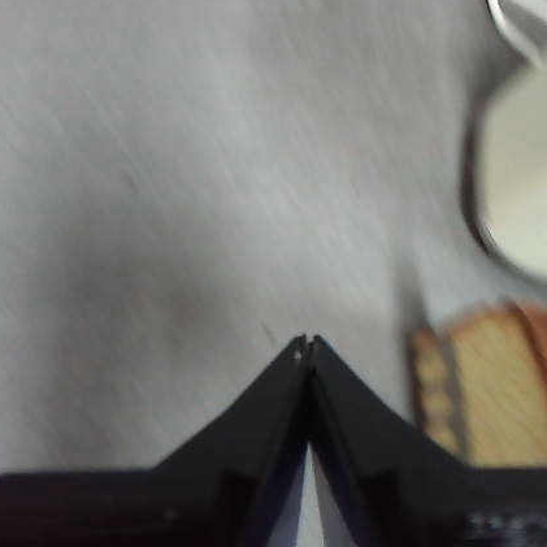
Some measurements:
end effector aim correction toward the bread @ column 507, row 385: right: 87 mm, down: 79 mm
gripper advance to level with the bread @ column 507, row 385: 103 mm
